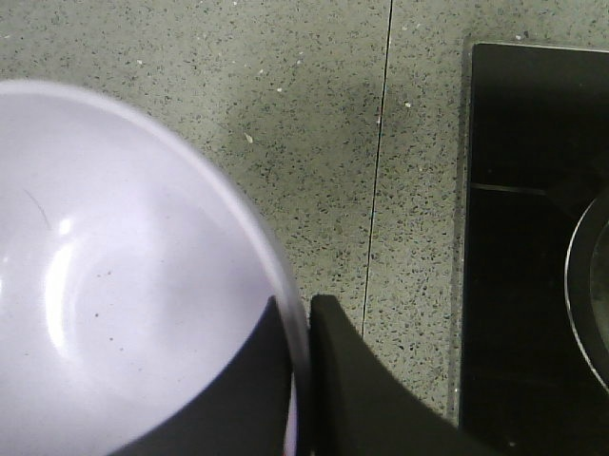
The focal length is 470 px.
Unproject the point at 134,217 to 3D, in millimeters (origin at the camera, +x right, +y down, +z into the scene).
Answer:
(-51, 1, 141)

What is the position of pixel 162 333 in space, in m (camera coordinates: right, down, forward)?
(-0.043, 0.036, 0.140)

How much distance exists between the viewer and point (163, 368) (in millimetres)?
138

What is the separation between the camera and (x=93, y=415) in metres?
0.139

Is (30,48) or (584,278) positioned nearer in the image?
(584,278)

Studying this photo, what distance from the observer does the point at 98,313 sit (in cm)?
14.5

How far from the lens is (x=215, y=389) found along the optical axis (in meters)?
0.075

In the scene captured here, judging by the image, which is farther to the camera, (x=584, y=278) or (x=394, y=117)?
(x=394, y=117)

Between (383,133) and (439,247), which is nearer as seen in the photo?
(439,247)

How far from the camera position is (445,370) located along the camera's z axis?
0.289 meters

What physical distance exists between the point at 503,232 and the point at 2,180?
0.277 meters

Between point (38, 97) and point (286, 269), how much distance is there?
0.076 m

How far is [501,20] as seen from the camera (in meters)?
0.356

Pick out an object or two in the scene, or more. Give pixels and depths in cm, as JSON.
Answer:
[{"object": "bowl", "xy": [105, 285], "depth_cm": 14.5}]

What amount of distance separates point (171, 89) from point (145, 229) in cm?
23.4

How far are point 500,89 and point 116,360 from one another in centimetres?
30.5

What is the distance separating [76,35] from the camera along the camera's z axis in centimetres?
36.6

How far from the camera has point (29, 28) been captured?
370 millimetres
